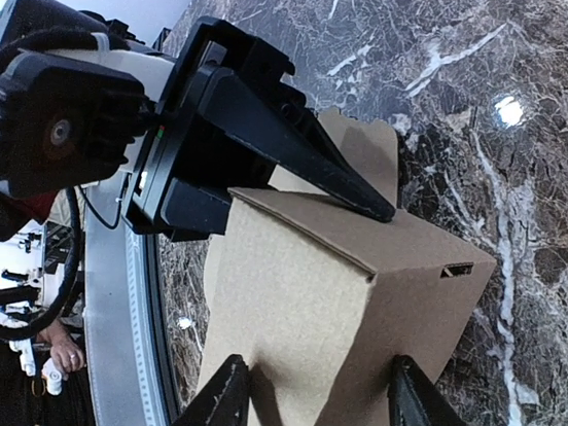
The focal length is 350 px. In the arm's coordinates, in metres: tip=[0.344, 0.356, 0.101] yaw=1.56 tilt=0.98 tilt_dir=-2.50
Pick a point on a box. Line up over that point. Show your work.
Box: at (310, 296)
Where the gripper would land: (320, 372)
Offset right in the image ≈ 0.011 m, after correcting for the viewing angle (in raw pixels, the point is left of the landing spot)
Offset up in the image ≈ 0.023 m
Image right, in the arm's axes = (cos(yaw), sin(yaw)) = (cos(1.56), sin(1.56)) = (0.011, 1.000)
Image up, in the arm's axes = (-sin(yaw), cos(yaw)) = (-1.000, 0.011)
Move = offset right * image right + offset up * image up = 0.011 * (0.011, 1.000) + 0.023 * (-1.000, 0.011) = (-0.023, 0.011) m
Goal = tip + move = (0.344, 0.356) + (-0.023, 0.011) = (0.321, 0.367) m
Distance to move = sqrt((-0.023)^2 + 0.011^2) = 0.025 m
Lined up before moving (within 0.02 m)? 0.025 >= 0.02, so no
